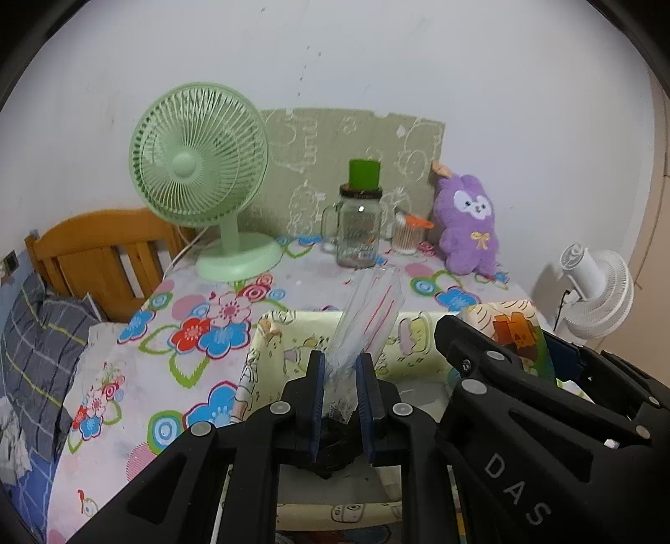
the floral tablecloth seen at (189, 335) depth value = 30.4 cm.
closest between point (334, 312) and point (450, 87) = Point (334, 312).
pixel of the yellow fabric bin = (268, 347)
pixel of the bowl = Not visible.
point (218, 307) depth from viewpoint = 35.4 cm.
